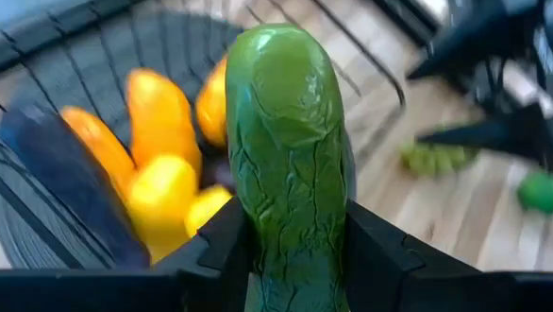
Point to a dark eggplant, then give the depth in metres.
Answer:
[70,186], 0.198 metres

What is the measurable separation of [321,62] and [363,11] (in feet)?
1.646

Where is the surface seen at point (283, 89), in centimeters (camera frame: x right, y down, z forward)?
(0.2, -1.7, 7.7)

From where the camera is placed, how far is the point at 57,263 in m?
0.250

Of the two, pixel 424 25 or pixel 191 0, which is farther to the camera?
pixel 424 25

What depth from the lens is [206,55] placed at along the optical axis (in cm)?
36.8

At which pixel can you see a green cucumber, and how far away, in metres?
[286,164], 0.079 metres

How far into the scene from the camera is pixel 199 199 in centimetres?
23.5

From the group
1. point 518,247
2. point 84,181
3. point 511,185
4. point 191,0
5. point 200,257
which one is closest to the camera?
point 200,257

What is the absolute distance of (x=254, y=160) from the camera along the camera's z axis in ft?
0.264

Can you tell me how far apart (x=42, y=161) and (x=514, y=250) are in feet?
1.897

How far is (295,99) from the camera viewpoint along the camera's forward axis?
0.254ft

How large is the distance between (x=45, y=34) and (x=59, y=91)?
2.43 inches

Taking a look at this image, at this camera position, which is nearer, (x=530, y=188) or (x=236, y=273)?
(x=236, y=273)

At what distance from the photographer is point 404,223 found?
395 millimetres

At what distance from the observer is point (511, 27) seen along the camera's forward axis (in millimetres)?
210

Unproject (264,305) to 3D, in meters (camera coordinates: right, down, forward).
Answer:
(-0.004, 0.044, 0.089)

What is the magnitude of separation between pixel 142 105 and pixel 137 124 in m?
0.018

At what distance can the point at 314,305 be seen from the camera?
3.46 inches
